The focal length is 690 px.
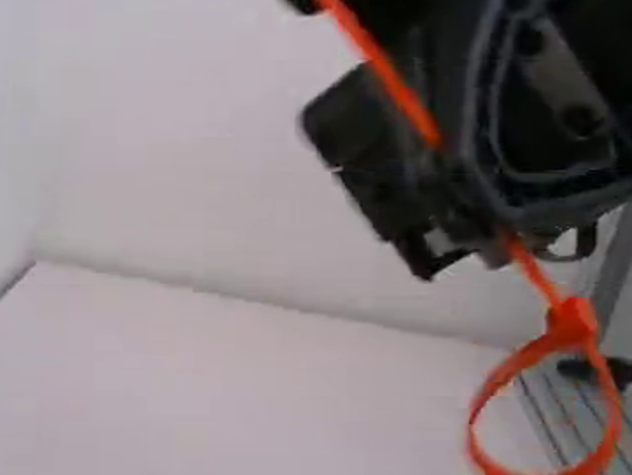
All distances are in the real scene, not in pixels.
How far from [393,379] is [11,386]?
444mm

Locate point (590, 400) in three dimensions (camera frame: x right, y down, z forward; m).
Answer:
(0.342, 0.203, 0.854)

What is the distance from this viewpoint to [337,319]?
0.992 m

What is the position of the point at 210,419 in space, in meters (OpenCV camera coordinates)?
(-0.109, 0.188, 0.705)

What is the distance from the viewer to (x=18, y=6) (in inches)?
30.41

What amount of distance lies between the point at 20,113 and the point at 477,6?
78.4 cm

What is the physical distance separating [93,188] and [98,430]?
401 mm

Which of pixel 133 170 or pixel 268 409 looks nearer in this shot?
pixel 268 409

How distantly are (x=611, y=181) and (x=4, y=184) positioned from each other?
2.593 feet

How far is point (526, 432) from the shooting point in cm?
81.3

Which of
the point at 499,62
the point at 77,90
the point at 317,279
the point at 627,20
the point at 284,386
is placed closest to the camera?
the point at 499,62

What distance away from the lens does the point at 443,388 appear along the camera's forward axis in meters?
0.868

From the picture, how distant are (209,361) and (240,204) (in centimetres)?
24.0

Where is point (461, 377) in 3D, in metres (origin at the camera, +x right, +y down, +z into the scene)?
(0.191, 0.184, 0.903)

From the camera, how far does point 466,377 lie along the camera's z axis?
906 millimetres

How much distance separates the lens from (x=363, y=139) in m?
0.199

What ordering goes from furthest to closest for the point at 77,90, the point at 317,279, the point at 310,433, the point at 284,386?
1. the point at 317,279
2. the point at 77,90
3. the point at 284,386
4. the point at 310,433

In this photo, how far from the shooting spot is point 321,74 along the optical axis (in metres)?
0.882

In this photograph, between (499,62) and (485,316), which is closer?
(499,62)

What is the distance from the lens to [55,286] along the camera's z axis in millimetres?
899

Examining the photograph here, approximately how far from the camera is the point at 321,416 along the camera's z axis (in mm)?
754

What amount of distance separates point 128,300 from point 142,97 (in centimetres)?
27.0

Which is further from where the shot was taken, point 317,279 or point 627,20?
point 317,279
